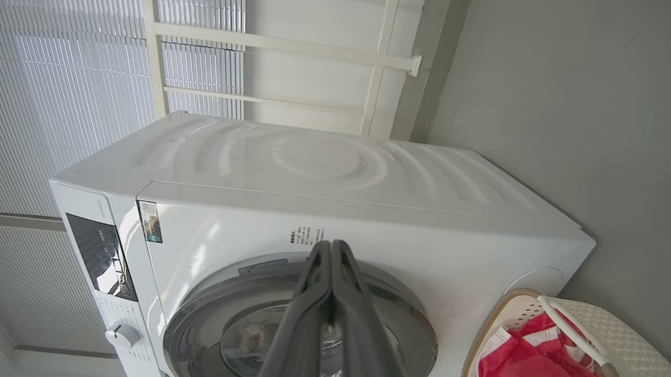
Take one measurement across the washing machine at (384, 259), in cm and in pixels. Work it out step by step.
Physical size ≈ 79.8 cm
Opposite edges: (80, 263), (584, 258)
Size in pixels = √((584 - 80)² + (263 - 258)²) = 504 px
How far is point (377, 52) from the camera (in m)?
1.05
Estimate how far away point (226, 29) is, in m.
1.06
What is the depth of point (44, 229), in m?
1.44
